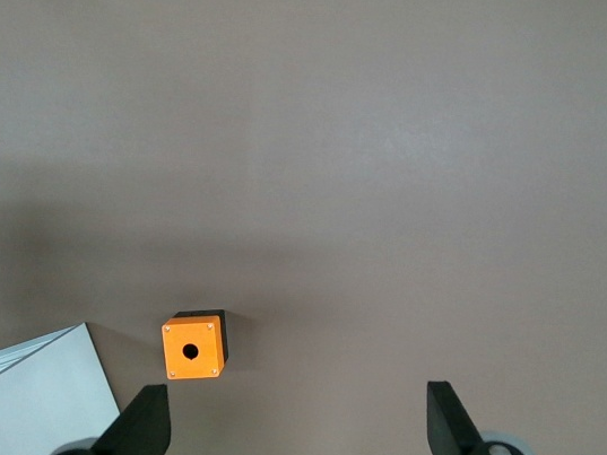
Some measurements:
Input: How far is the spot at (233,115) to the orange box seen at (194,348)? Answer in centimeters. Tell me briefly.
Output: About 32.9cm.
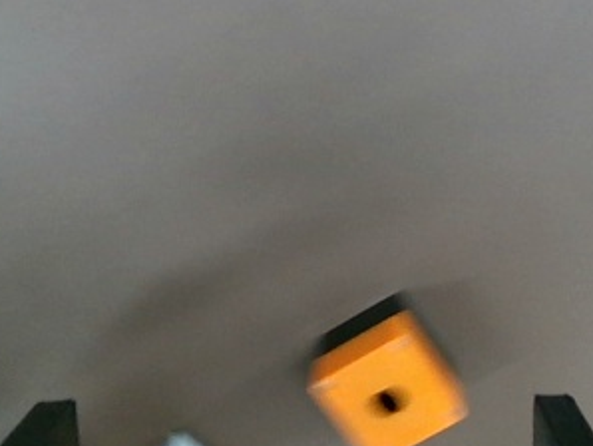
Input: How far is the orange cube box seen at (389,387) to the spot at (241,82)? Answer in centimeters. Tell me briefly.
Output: About 23.2cm.
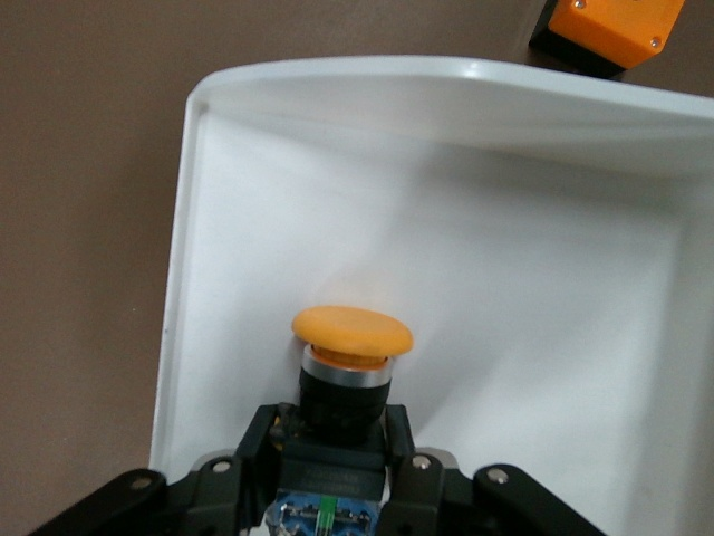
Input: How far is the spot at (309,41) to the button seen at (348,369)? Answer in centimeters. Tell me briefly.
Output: About 30.9cm.
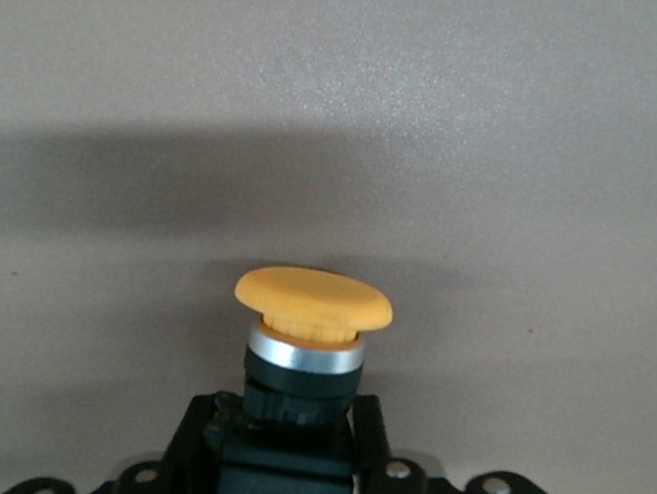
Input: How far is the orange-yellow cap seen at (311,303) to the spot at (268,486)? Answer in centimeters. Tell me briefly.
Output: About 4.3cm.
